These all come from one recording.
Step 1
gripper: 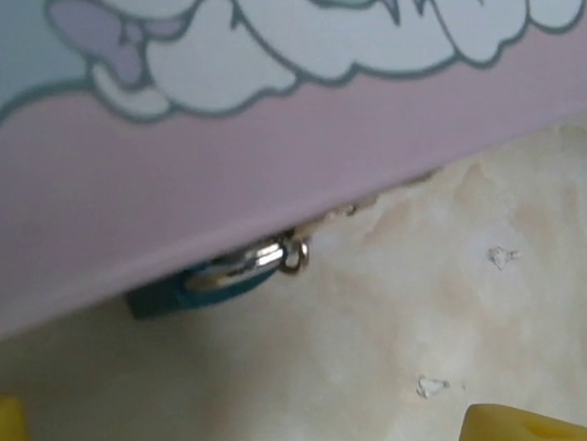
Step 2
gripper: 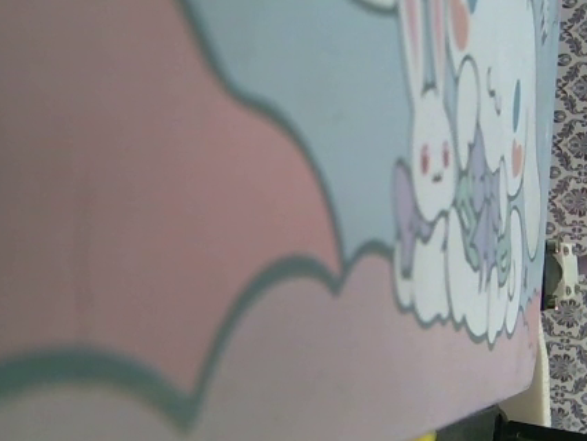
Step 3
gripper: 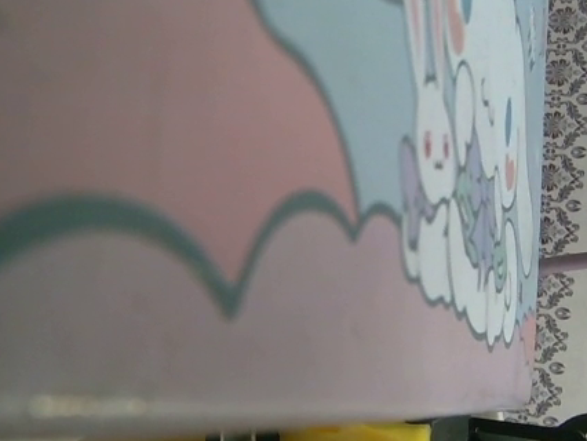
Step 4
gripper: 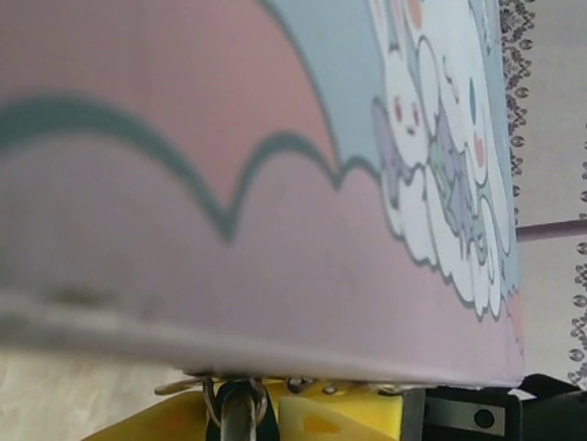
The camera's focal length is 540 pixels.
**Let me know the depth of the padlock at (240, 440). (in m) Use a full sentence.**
The depth of the padlock at (240, 440) is 0.070 m.

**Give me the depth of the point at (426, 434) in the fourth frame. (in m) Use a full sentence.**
The point at (426, 434) in the fourth frame lies at roughly 0.181 m from the camera.

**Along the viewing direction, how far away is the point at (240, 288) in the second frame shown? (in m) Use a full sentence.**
The point at (240, 288) in the second frame shown has a depth from the camera of 0.054 m.

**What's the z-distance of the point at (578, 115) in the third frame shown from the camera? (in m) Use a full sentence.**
The point at (578, 115) in the third frame shown sits 0.633 m from the camera.

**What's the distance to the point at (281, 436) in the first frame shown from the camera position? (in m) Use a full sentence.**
Seen from the camera, the point at (281, 436) in the first frame shown lies at a depth of 0.123 m.

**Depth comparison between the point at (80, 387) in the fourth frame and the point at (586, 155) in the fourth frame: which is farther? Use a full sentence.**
Comparing how far the point at (80, 387) in the fourth frame and the point at (586, 155) in the fourth frame are from the camera, the farther is the point at (586, 155) in the fourth frame.

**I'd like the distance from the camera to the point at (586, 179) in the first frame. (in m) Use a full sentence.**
From where the picture was taken, the point at (586, 179) in the first frame is about 0.217 m away.

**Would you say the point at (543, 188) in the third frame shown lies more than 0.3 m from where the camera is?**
Yes.

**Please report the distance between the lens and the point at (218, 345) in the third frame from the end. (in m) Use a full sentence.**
The point at (218, 345) in the third frame from the end is at a depth of 0.052 m.

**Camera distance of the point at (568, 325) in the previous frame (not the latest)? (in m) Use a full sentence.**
Seen from the camera, the point at (568, 325) in the previous frame (not the latest) lies at a depth of 0.614 m.

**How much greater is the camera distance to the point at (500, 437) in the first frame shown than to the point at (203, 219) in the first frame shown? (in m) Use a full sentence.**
From the viewpoint, the point at (500, 437) in the first frame shown is farther than the point at (203, 219) in the first frame shown by approximately 0.044 m.

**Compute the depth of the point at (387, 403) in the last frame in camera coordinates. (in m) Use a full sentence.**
Relative to the camera, the point at (387, 403) in the last frame sits at a depth of 0.126 m.

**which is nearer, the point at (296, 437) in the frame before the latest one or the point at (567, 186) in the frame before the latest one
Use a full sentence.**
Looking at the point at (296, 437) in the frame before the latest one and the point at (567, 186) in the frame before the latest one, the camera sits closer to the point at (296, 437) in the frame before the latest one.

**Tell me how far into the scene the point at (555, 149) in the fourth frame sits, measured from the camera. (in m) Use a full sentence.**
Along the camera's viewing axis, the point at (555, 149) in the fourth frame is 0.661 m out.

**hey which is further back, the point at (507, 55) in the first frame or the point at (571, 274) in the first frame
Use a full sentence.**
As for the point at (507, 55) in the first frame and the point at (571, 274) in the first frame, the farther away is the point at (571, 274) in the first frame.

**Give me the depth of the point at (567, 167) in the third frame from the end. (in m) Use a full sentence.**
The z-distance from the camera to the point at (567, 167) in the third frame from the end is 0.603 m.

